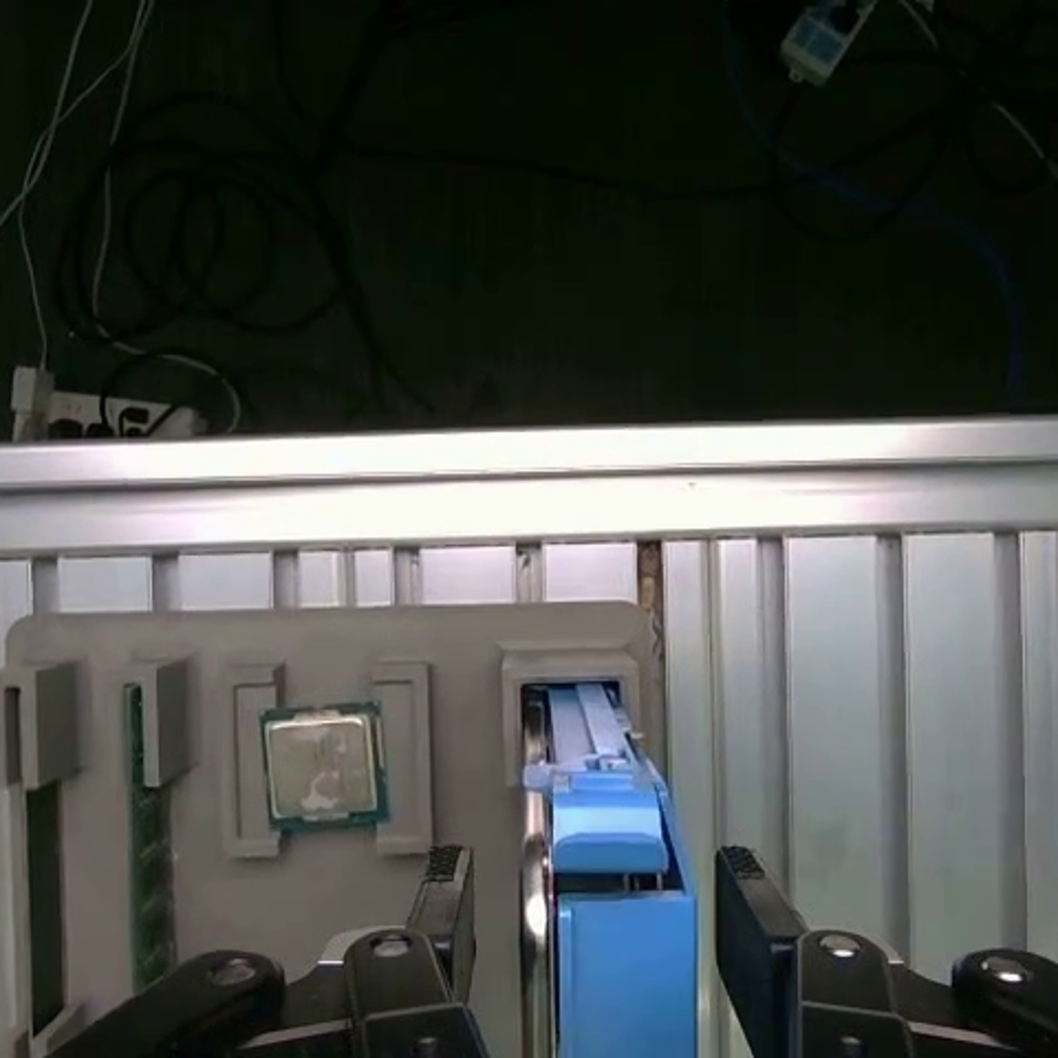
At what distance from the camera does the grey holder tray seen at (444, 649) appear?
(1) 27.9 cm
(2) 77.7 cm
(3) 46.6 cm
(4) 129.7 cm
1
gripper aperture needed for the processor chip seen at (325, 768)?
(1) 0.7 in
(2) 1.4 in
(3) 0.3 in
2
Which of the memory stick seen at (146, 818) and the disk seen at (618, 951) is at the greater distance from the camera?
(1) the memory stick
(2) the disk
1
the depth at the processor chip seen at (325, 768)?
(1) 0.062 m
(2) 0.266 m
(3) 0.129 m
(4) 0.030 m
2
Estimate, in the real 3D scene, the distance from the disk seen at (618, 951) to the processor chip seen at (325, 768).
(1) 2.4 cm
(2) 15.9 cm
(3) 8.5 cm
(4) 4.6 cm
2
